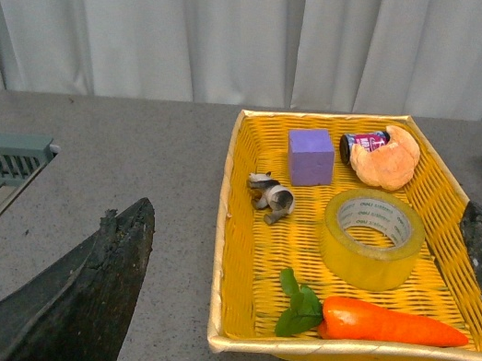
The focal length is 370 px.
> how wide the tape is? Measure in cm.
I'd put it at 9.9 cm.
